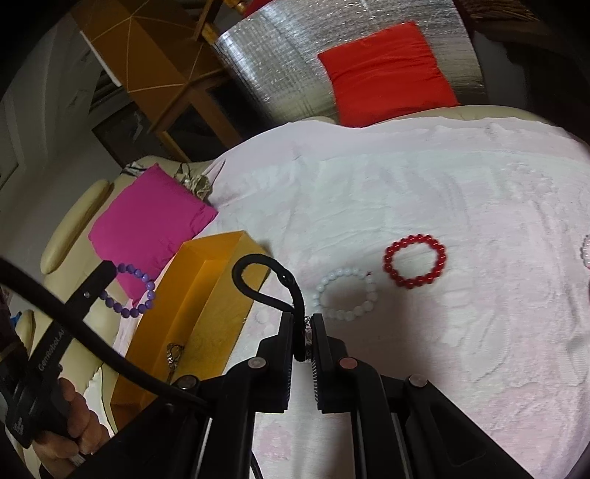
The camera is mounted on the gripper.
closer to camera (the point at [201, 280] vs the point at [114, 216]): point at [201, 280]
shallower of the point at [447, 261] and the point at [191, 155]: point at [447, 261]
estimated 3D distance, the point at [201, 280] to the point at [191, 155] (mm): 918
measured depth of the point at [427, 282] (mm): 175
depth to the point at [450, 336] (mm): 140
